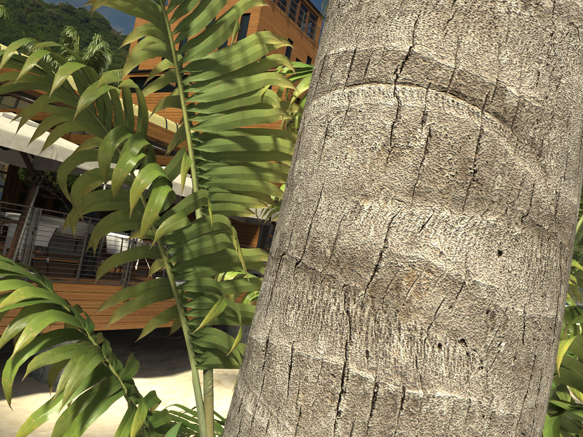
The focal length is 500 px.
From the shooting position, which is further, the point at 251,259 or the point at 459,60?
the point at 251,259

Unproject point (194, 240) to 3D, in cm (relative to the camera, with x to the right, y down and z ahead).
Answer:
(-37, 12, 196)

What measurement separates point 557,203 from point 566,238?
0.05m

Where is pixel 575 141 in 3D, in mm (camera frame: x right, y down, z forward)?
(340, -80, 604)

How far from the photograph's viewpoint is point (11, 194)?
16.3 metres

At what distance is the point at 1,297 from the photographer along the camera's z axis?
6.25 feet

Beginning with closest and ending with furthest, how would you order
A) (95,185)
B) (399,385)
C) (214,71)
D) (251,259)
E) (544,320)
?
(399,385) < (544,320) < (251,259) < (214,71) < (95,185)

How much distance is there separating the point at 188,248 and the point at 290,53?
102 feet

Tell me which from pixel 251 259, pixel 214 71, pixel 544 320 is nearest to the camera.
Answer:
pixel 544 320

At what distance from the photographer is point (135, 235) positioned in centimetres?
241

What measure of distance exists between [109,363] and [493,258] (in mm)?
1942

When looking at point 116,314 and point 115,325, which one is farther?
point 115,325

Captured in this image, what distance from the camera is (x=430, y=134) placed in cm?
56

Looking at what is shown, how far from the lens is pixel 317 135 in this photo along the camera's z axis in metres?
0.65

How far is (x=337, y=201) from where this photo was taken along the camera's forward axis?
1.93 feet

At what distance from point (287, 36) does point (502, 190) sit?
32.0 m

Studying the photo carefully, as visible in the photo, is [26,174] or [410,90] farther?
[26,174]

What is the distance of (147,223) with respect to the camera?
164 centimetres

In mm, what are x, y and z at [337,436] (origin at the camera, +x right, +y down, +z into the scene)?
(49, 238, 529)

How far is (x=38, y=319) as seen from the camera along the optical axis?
1.78 meters

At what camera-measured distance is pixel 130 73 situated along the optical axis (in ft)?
67.0

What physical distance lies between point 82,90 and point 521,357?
1.69m

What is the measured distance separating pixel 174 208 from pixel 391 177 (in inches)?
58.5
